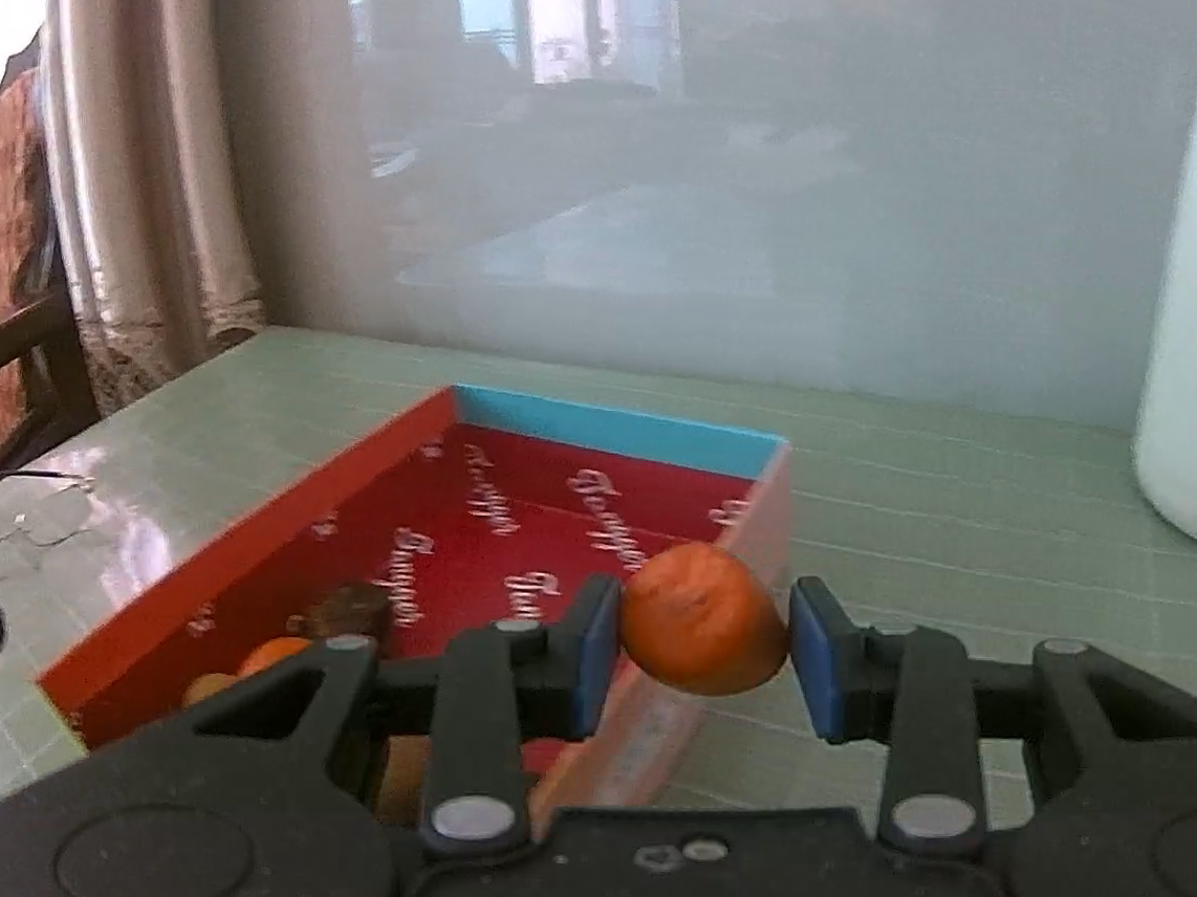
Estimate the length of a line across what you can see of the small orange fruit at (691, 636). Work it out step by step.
True size ~ 2.2 cm
Edges: (652, 677), (753, 575)
Size in pixels = sqrt((753 - 652)**2 + (677 - 575)**2) = 144 px
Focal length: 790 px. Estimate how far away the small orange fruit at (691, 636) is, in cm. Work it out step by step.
Depth = focal length * true size / size in pixels = 790 * 2.2 / 144 = 12.1 cm
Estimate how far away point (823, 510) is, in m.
0.35
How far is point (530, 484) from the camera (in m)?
0.35
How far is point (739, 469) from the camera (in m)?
0.30
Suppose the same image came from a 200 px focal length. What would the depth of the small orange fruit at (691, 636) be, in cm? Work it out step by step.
Depth = focal length * true size / size in pixels = 200 * 2.2 / 144 = 3.1 cm
